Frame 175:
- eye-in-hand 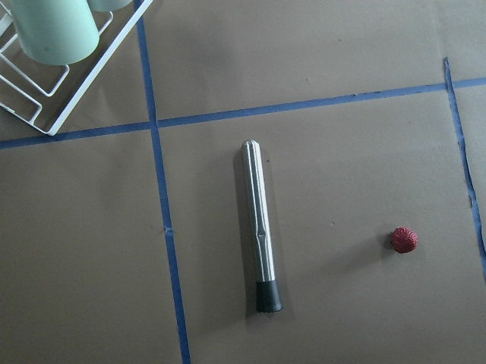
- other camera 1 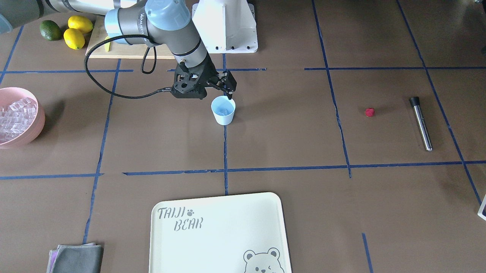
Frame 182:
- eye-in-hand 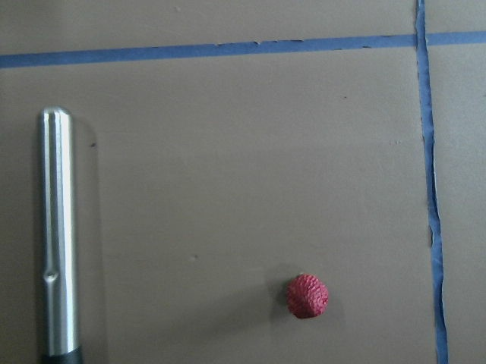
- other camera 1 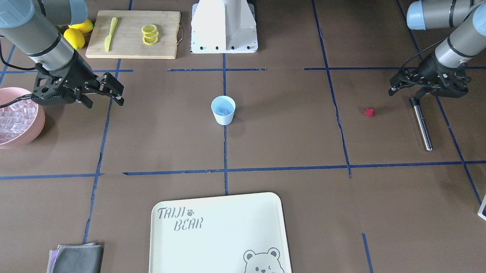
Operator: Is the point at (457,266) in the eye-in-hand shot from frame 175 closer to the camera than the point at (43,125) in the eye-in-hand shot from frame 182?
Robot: No
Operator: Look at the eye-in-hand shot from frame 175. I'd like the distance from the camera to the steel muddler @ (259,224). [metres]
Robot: 0.426 meters
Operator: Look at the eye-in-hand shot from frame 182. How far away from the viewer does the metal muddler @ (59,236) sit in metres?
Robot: 0.248 meters
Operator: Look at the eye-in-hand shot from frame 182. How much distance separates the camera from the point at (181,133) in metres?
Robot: 0.272 meters
